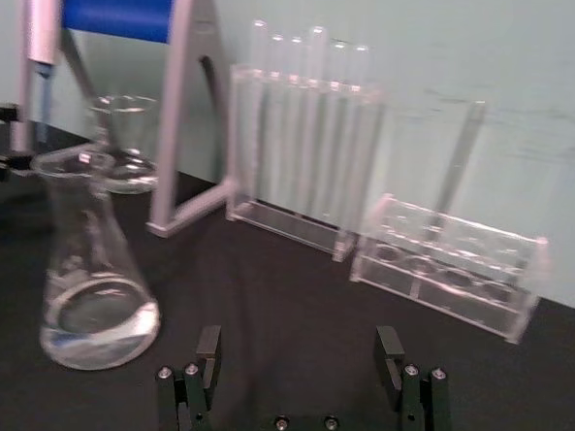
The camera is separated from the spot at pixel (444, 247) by 41.2 centimetres.
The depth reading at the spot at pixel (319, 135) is 45.8 centimetres.
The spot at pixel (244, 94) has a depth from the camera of 42.3 centimetres.
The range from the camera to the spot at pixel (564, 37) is 31.2 centimetres.
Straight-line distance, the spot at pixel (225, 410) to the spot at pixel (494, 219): 31.6 centimetres.
